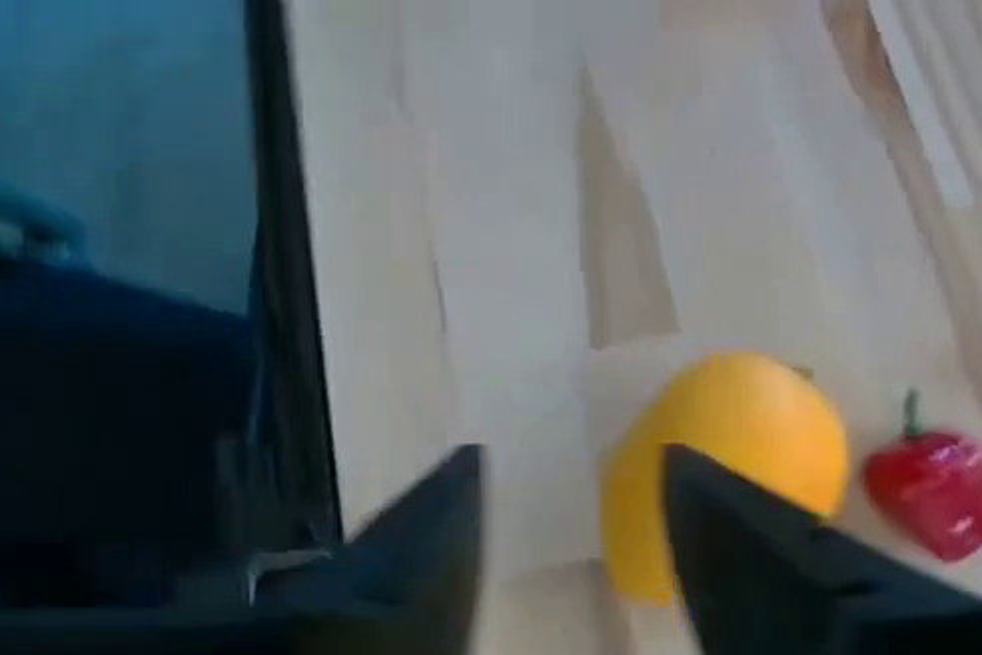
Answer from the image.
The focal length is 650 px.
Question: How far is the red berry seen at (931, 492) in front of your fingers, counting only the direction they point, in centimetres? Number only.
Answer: 5.8

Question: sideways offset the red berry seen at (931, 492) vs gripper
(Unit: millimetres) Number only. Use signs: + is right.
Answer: 102

